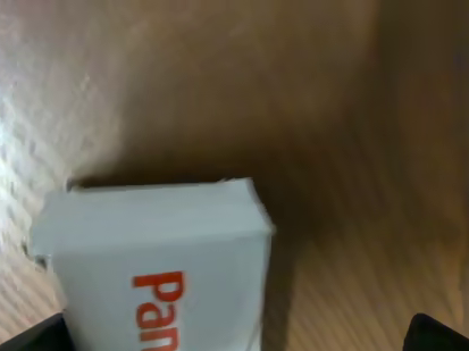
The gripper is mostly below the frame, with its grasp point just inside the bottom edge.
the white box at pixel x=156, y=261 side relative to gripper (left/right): Left
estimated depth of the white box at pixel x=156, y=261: 3.0 inches
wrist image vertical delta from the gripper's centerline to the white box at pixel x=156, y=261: Up 1.1 inches
